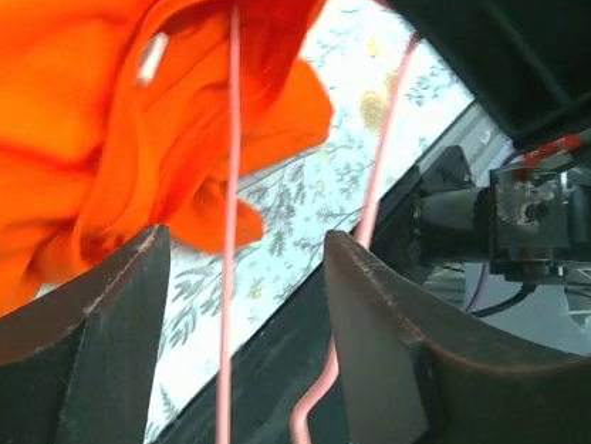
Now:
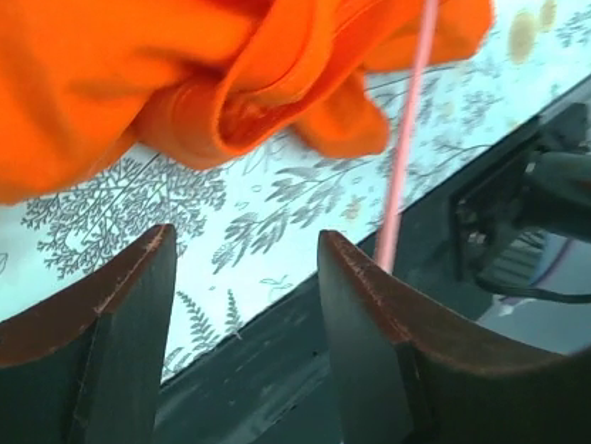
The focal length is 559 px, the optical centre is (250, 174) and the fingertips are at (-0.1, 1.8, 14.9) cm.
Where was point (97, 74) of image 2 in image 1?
out of view
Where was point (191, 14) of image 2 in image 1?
[45, 190]
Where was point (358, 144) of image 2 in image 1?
[243, 236]
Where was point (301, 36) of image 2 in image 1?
[131, 180]
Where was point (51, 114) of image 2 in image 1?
out of view
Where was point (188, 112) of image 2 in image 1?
[62, 255]
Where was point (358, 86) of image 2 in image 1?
[219, 194]
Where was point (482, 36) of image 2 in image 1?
[329, 122]
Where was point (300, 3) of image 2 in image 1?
[125, 158]
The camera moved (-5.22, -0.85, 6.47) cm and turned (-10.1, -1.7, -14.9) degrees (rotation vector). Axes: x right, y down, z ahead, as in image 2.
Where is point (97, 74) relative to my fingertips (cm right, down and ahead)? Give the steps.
Same point in image 1: out of view, so can't triangulate
Estimated depth: about 14.3 cm
Right of the camera = (x - centre x) * depth / focal length = (97 - 250) * 14.3 / 559 = -3.9 cm
Down from the camera = (y - centre y) * depth / focal length = (74 - 174) * 14.3 / 559 = -2.6 cm
From the fingertips = (right, down, depth) - fingertips = (-3.9, -2.6, 14.3) - (-0.1, 1.8, 14.9) = (-3.8, -4.4, -0.6) cm
Would the fingertips close on that exact spot? no
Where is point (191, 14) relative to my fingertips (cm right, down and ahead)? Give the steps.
Same point in image 1: (45, 190)
Lens distortion: small
Without the rotation = (45, 190) rotated by (10.1, 1.7, 14.9) degrees = (75, 40)
Parallax in x = 75 - 191 = -116 px
Pixels from centre = 75 - 250 = -175 px
Depth = (focal length * move right - pixels from centre * move ahead) / parallax = (559 * (-5.22) - (-175) * 6.47) / (-116) = (-2917.98 - (-1132.25)) / (-116) = -1785.73 / (-116) = 15.4 cm
Right of the camera = (x - centre x) * depth / focal length = (191 - 250) * 15.4 / 559 = -1.6 cm
Down from the camera = (y - centre y) * depth / focal length = (14 - 174) * 15.4 / 559 = -4.4 cm
From the fingertips = (right, down, depth) - fingertips = (-1.6, -4.4, 15.4) - (-0.1, 1.8, 14.9) = (-1.5, -6.2, 0.5) cm
Would the fingertips close on that exact spot? no
